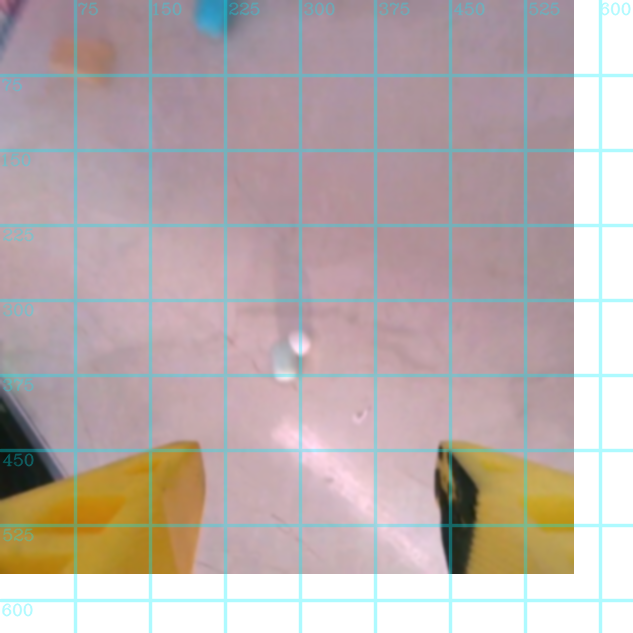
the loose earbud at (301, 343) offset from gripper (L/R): Left 0.008m.
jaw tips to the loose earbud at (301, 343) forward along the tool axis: 0.143m.
